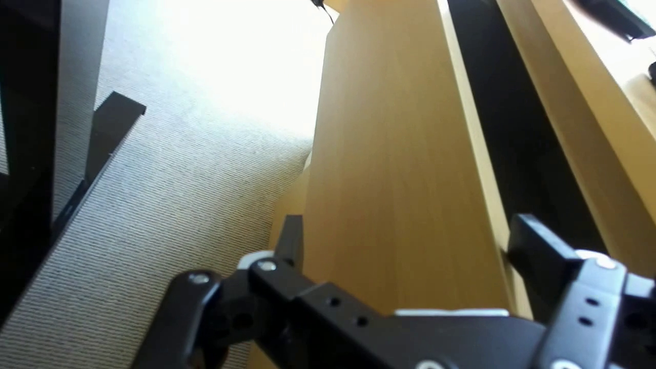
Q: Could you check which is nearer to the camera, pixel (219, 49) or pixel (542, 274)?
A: The nearer one is pixel (542, 274).
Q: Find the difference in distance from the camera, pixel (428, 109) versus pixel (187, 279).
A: Depth difference is 14.5 centimetres.
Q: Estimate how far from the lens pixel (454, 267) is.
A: Its depth is about 17.8 centimetres.
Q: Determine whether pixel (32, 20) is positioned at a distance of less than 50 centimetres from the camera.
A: yep
